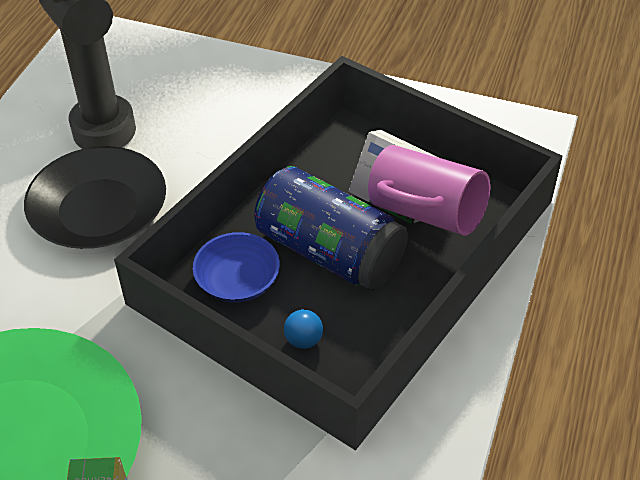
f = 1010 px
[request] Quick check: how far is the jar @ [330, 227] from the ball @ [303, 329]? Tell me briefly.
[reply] About 0.11 meters, straight-line.
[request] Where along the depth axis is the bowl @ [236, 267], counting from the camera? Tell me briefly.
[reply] I'd say 1.10 meters.
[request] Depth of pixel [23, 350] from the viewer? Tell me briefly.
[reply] 1.02 meters from the camera.
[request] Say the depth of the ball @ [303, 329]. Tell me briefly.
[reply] That's 1.01 meters.
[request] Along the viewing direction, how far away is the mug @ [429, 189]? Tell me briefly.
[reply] Somewhere near 1.02 meters.
